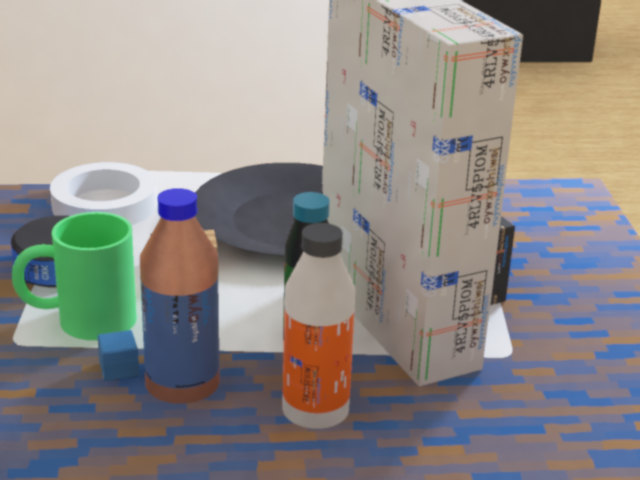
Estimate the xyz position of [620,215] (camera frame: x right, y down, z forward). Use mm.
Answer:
(321, -26, 1262)

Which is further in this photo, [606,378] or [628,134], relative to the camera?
[628,134]

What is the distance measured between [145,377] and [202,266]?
0.407 ft

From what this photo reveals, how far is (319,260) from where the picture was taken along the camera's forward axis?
34.18 inches

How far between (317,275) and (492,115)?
0.581ft

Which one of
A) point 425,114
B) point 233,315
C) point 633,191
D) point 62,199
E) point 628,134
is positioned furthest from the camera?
point 628,134

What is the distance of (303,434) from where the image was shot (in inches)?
36.20

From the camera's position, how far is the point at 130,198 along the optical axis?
1.206 meters

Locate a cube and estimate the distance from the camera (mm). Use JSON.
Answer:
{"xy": [118, 355], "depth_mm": 962}

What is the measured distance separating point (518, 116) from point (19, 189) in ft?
8.525

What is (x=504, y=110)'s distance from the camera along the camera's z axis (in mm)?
883

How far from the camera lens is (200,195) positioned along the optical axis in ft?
4.036

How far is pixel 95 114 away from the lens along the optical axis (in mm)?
2553

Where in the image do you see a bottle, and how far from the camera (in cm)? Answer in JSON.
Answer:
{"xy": [318, 332], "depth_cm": 88.2}

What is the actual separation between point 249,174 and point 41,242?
0.270m

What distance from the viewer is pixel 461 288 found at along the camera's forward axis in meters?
0.948

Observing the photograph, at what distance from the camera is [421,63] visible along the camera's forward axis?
2.867 ft

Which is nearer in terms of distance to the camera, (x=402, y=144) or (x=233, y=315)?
(x=402, y=144)

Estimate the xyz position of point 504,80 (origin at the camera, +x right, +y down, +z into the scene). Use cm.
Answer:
(13.6, -11.8, 87.0)
